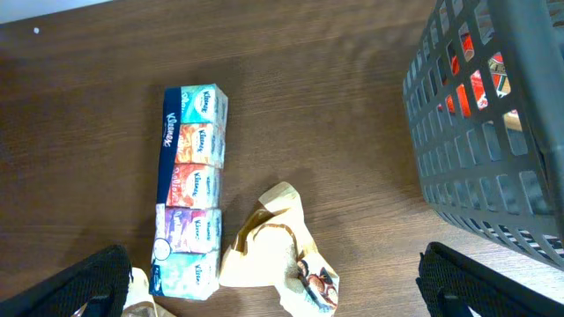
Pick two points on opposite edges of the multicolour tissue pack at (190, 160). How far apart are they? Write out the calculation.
True span ≈ 26.1 cm
Endpoints: (183, 297), (195, 86)
Apparent span = √((195 − 183)² + (297 − 86)²) = 211 px
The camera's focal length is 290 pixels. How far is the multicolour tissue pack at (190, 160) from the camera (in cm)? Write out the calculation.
Distance from the camera = focal length × true span / apparent span = 290 × 26.1 / 211 = 35.9 cm
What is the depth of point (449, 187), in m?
0.269
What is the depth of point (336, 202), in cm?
39.4
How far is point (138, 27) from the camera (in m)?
0.471
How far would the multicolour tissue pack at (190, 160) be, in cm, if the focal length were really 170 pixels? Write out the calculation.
Distance from the camera = focal length × true span / apparent span = 170 × 26.1 / 211 = 21.0 cm
